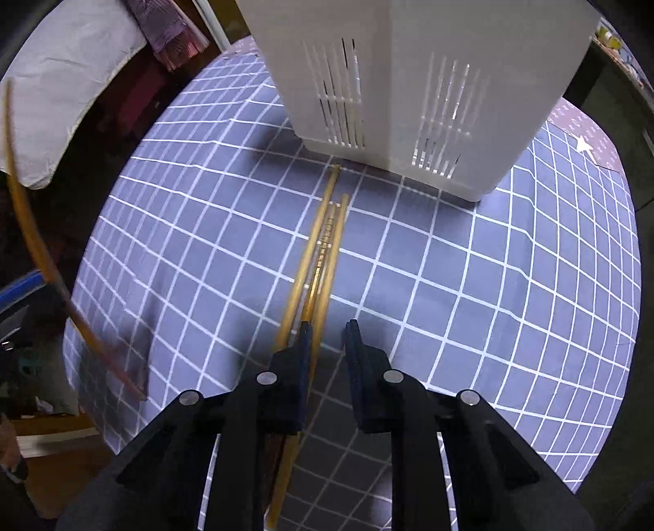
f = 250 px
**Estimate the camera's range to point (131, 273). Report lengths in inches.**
7.0 inches.

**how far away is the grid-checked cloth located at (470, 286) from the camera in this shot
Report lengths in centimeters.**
13.1 centimeters.

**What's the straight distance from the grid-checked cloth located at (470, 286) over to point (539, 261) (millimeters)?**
62 millimeters.

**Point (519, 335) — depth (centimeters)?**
11.8 centimeters.

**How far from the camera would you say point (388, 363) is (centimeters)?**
9.1 centimeters.

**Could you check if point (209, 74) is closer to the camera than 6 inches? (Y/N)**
N.

